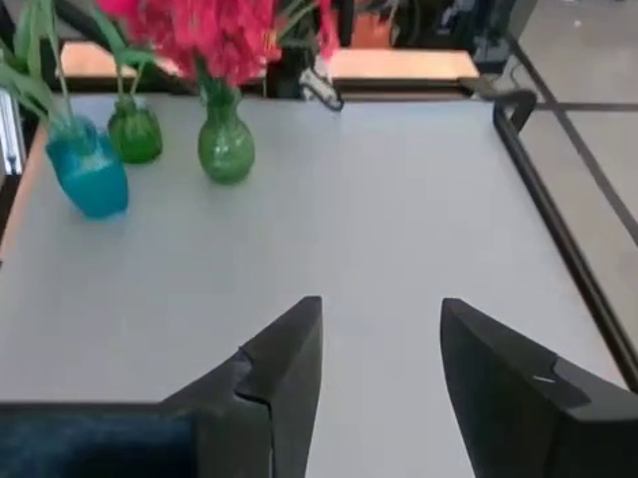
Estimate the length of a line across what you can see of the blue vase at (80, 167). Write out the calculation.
Physical size ≈ 6.6 cm
Edge pixels: (57, 179), (114, 151)
Apparent size = √((114 - 57)² + (179 - 151)²) = 64 px
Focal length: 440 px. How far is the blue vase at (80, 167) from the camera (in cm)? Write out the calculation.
Depth = focal length × physical size / apparent size = 440 × 6.6 / 64 = 45.4 cm
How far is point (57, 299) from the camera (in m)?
0.48
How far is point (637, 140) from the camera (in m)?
2.24
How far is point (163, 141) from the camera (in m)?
0.64
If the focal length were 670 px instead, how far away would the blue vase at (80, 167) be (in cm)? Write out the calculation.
Depth = focal length × physical size / apparent size = 670 × 6.6 / 64 = 69.1 cm
